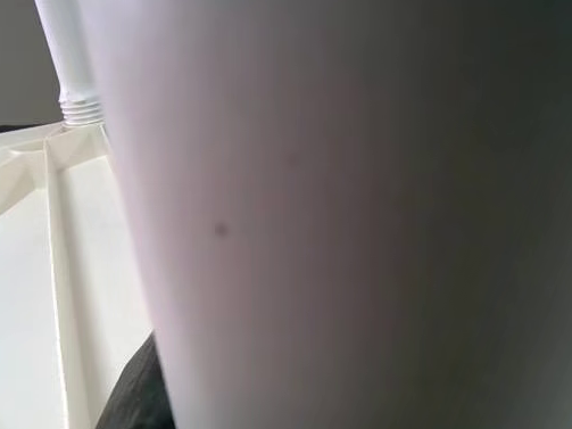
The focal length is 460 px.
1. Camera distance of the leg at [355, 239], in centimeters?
4.9 cm
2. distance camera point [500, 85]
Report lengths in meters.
0.043 m
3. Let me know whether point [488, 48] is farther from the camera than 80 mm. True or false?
false
